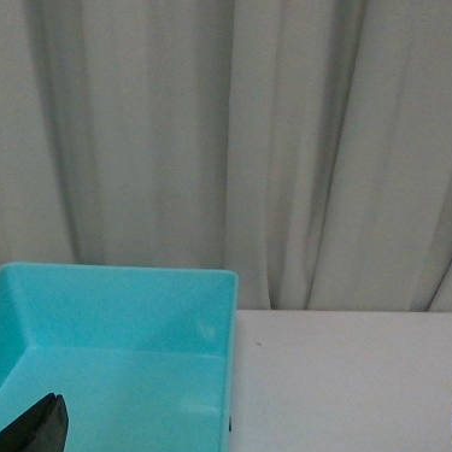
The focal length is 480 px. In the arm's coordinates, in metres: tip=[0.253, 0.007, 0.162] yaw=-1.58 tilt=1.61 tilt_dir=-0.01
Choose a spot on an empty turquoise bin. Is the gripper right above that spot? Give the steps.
Empty turquoise bin: pixel (6, 303)
Where the gripper would land: below the image
Offset right in the image ≈ -0.214 m
Offset up in the image ≈ 0.353 m
Image right, in the arm's axes = (cos(yaw), sin(yaw)) = (cos(-1.58), sin(-1.58)) = (-0.009, -1.000)
Image up, in the arm's axes = (-sin(yaw), cos(yaw)) = (1.000, -0.009)
Move = offset right × image right + offset up × image up = -0.214 × (-0.009, -1.000) + 0.353 × (1.000, -0.009) = (0.355, 0.211) m
Goal = tip + move = (0.253, 0.007) + (0.355, 0.211) = (0.608, 0.218) m
Length of the move = √(0.355² + 0.211²) = 0.413 m
Lined up (within 0.02 m)? 0.413 ≥ 0.02, so no
